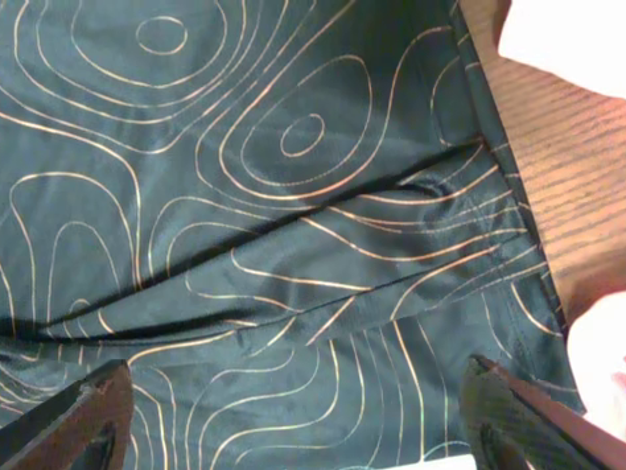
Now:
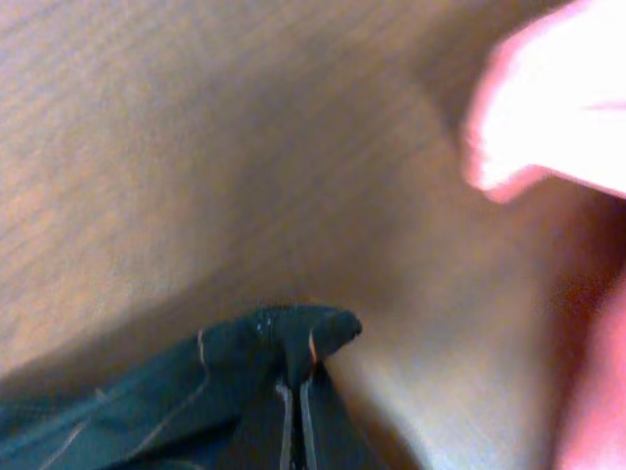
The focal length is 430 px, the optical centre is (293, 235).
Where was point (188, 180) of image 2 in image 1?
out of view
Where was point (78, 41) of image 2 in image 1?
out of view
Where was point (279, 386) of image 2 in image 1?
on the gripper
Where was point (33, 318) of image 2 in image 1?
out of view
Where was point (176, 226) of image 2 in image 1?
out of view
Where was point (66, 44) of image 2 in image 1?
out of view
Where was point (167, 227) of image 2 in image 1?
out of view
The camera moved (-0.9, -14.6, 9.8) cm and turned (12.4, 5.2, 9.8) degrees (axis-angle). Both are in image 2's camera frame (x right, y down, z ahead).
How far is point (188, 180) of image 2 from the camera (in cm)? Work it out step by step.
In image 1: out of view, so can't triangulate
Estimated depth ≈ 13.8 cm
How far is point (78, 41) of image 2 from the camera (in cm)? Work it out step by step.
In image 1: out of view, so can't triangulate
Estimated depth ≈ 14.6 cm
